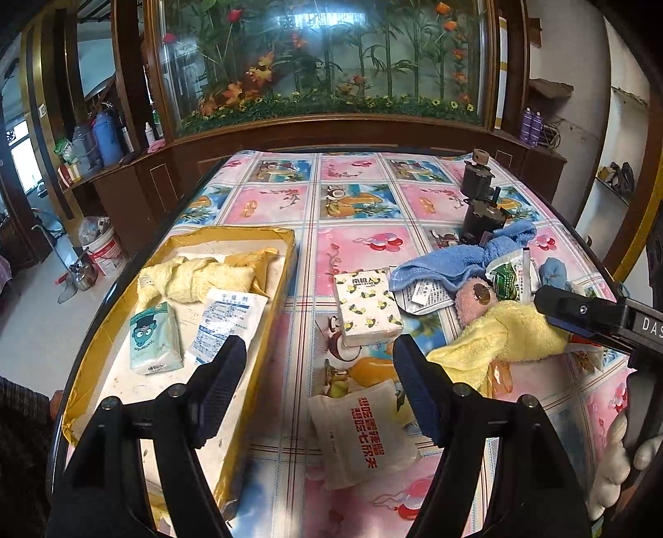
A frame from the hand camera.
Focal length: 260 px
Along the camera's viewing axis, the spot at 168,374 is 8.0 inches out.
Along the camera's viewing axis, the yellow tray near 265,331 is 7.4 inches out.
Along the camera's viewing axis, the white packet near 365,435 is 6.3 inches out.
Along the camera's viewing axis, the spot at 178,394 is 2.7 inches out.
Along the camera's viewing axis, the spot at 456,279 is 9.3 inches out.
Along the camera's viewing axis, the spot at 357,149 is 24.3 inches out.
